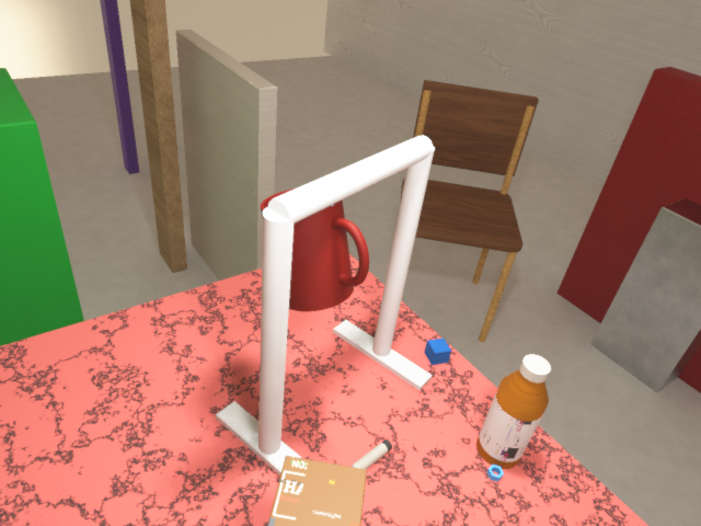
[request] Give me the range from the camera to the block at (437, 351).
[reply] 76.7 cm.
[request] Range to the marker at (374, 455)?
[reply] 63.2 cm.
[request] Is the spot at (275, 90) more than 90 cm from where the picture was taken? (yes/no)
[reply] Yes.
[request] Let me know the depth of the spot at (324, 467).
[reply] 41.7 cm.
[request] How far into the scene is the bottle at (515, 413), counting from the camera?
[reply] 59.7 cm.
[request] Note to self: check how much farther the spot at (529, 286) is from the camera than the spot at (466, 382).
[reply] 167.8 cm.
